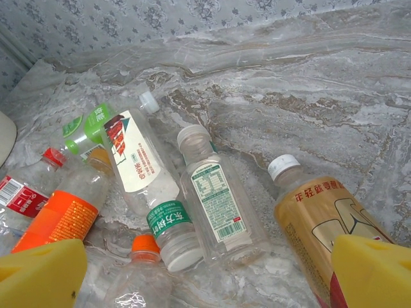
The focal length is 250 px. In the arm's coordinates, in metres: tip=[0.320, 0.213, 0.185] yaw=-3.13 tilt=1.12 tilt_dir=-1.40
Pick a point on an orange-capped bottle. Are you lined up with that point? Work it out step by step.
Orange-capped bottle: at (145, 279)
Going straight down, the gripper lands at: (267, 302)
Gap right in the image ~ -0.100 m
Gap up in the image ~ 0.018 m
Image right, in the arm's axes = (cos(yaw), sin(yaw)) = (cos(-3.13), sin(-3.13)) = (-1.000, -0.012)
Image up, in the arm's axes = (-sin(yaw), cos(yaw)) = (0.012, -1.000)
Move = gap right * image right + gap up * image up = -0.100 * (-1.000, -0.012) + 0.018 * (0.012, -1.000) = (0.100, -0.017) m
Target = tip + move = (0.320, 0.213) + (0.100, -0.017) = (0.420, 0.196) m
Length of the move = sqrt(0.100**2 + (-0.017)**2) = 0.101 m
Lined up (within 0.02 m)? 0.101 >= 0.02, so no
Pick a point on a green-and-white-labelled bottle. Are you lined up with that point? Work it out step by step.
Green-and-white-labelled bottle: at (221, 203)
Going straight down, the gripper lands at: (267, 302)
Gap right in the image ~ -0.021 m
Gap up in the image ~ 0.071 m
Image right, in the arm's axes = (cos(yaw), sin(yaw)) = (cos(-3.13), sin(-3.13)) = (-1.000, -0.012)
Image up, in the arm's axes = (-sin(yaw), cos(yaw)) = (0.012, -1.000)
Move = gap right * image right + gap up * image up = -0.021 * (-1.000, -0.012) + 0.071 * (0.012, -1.000) = (0.022, -0.071) m
Target = tip + move = (0.320, 0.213) + (0.022, -0.071) = (0.342, 0.142) m
Length of the move = sqrt(0.022**2 + (-0.071)**2) = 0.074 m
Lined up (within 0.02 m)? 0.074 >= 0.02, so no
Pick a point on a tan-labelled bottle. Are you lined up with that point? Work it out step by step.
Tan-labelled bottle: at (321, 221)
Going straight down, the gripper lands at: (267, 302)
Gap right in the image ~ 0.053 m
Gap up in the image ~ 0.042 m
Image right, in the arm's axes = (cos(yaw), sin(yaw)) = (cos(-3.13), sin(-3.13)) = (-1.000, -0.012)
Image up, in the arm's axes = (-sin(yaw), cos(yaw)) = (0.012, -1.000)
Move = gap right * image right + gap up * image up = 0.053 * (-1.000, -0.012) + 0.042 * (0.012, -1.000) = (-0.052, -0.043) m
Target = tip + move = (0.320, 0.213) + (-0.052, -0.043) = (0.268, 0.170) m
Length of the move = sqrt((-0.052)**2 + (-0.043)**2) = 0.067 m
Lined up (within 0.02 m)? 0.067 >= 0.02, so no
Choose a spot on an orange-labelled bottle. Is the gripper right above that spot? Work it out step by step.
Orange-labelled bottle: at (56, 216)
Going straight down, the gripper lands at: (267, 302)
Gap right in the image ~ -0.206 m
Gap up in the image ~ 0.083 m
Image right, in the arm's axes = (cos(yaw), sin(yaw)) = (cos(-3.13), sin(-3.13)) = (-1.000, -0.012)
Image up, in the arm's axes = (-sin(yaw), cos(yaw)) = (0.012, -1.000)
Move = gap right * image right + gap up * image up = -0.206 * (-1.000, -0.012) + 0.083 * (0.012, -1.000) = (0.207, -0.081) m
Target = tip + move = (0.320, 0.213) + (0.207, -0.081) = (0.527, 0.132) m
Length of the move = sqrt(0.207**2 + (-0.081)**2) = 0.222 m
Lined up (within 0.02 m)? 0.222 >= 0.02, so no
